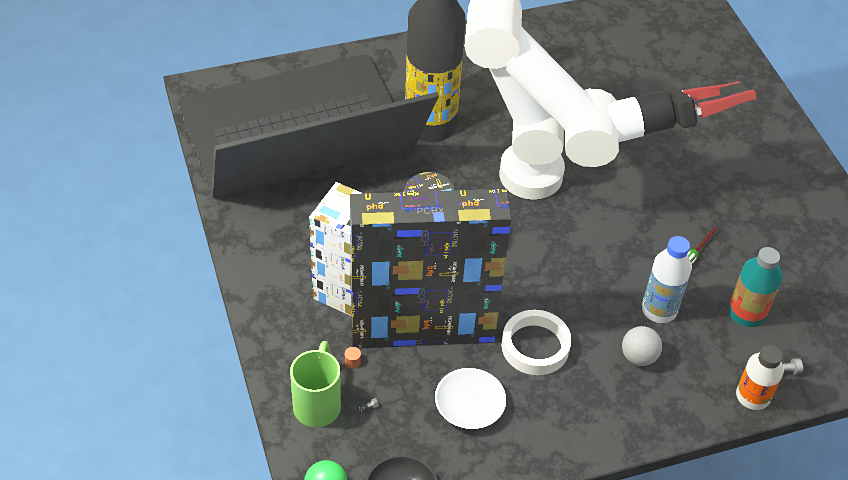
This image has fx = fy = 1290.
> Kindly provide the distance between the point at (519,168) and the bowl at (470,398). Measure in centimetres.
Approximately 42cm.
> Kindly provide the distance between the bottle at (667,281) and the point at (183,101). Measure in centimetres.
Approximately 86cm.
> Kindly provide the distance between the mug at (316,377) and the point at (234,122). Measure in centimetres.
Approximately 53cm.
